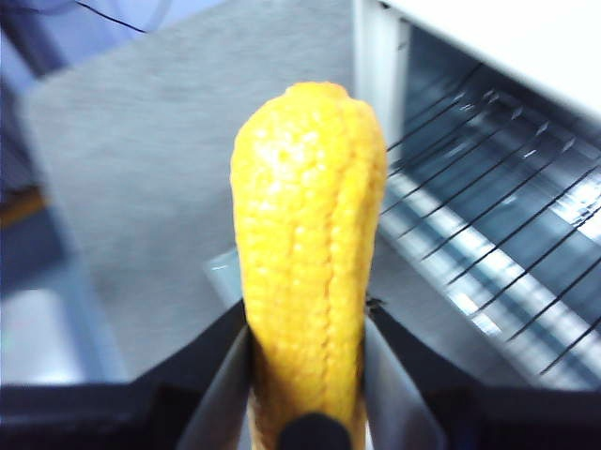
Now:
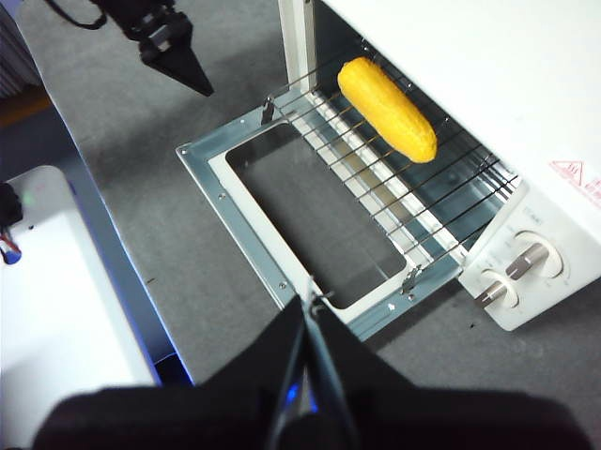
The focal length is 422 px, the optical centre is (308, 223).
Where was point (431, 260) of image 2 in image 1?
out of view
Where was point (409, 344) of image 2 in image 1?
out of view
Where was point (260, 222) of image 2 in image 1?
hidden
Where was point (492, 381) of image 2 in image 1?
out of view
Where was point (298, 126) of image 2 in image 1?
hidden
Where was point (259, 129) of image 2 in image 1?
hidden
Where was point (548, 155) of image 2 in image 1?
out of view
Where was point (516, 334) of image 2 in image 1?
out of view
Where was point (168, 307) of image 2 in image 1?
out of view
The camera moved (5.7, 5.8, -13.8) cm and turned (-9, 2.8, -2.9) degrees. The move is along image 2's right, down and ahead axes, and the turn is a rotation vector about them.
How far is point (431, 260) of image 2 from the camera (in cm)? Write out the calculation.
Match in image 1: out of view, so can't triangulate
Depth ~ 41.0 cm
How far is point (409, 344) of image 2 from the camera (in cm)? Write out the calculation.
Match in image 1: out of view, so can't triangulate
Depth ~ 41.3 cm
